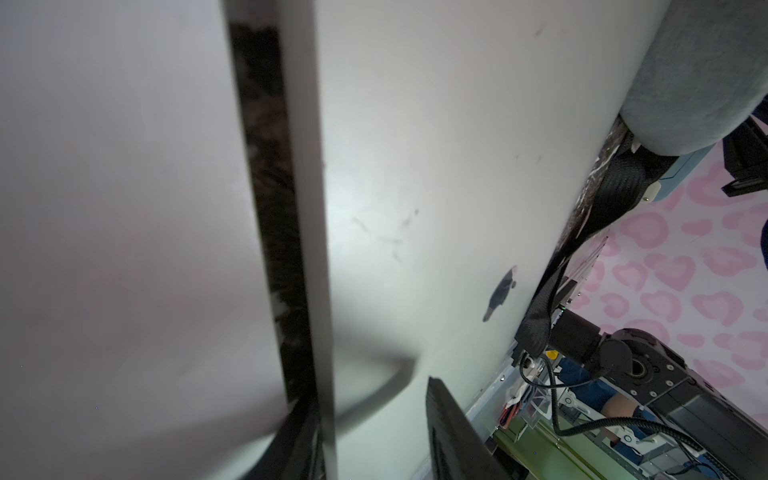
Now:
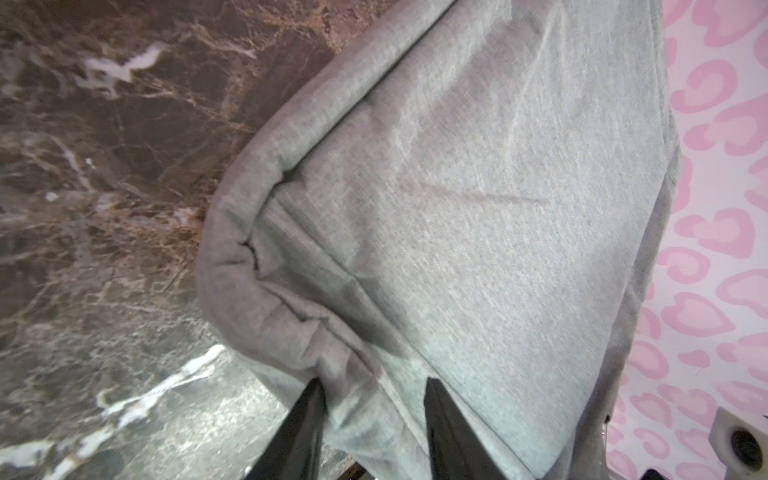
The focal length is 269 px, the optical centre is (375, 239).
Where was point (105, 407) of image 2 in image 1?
out of view
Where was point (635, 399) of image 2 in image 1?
[618, 268]
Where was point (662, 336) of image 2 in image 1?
[677, 207]
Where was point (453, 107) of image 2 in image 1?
out of view
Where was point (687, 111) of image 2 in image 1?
out of view
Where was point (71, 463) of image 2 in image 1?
out of view
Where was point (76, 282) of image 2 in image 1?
out of view
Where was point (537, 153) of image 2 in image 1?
out of view
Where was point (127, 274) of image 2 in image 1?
out of view
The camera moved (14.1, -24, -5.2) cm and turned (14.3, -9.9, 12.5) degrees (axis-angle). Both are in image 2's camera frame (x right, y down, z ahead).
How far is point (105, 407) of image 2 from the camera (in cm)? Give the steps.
Same point in image 1: out of view, so can't triangulate
Depth by eye ≈ 11.1 cm
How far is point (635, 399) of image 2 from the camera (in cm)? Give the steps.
Same point in image 1: (618, 268)
Lens distortion: small, but non-square pixels can throw off triangulation
Depth by eye ≈ 54.7 cm
